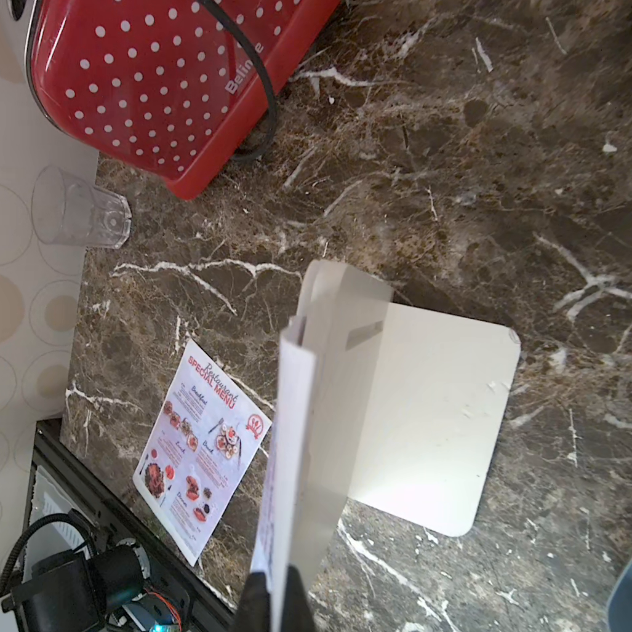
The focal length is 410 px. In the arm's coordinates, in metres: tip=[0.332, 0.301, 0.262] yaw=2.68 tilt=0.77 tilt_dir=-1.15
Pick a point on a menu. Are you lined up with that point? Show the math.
Menu: pixel (210, 428)
Spot straight below the gripper: (482, 433)
Gap right in the picture ~ -0.272 m
Gap up in the picture ~ -0.027 m
Picture right, in the arm's axes = (cos(yaw), sin(yaw)) = (cos(2.68), sin(2.68)) = (-0.895, 0.445)
Picture up, in the arm's axes = (-sin(yaw), cos(yaw)) = (-0.445, -0.895)
Move = gap right * picture right + gap up * picture up = -0.272 * (-0.895, 0.445) + (-0.027) * (-0.445, -0.895) = (0.255, -0.097) m
Target = tip + move = (0.332, 0.301) + (0.255, -0.097) = (0.587, 0.204) m
Distance to move = sqrt(0.255**2 + (-0.097)**2) = 0.273 m
Lined up (within 0.02 m)? 0.273 >= 0.02, so no
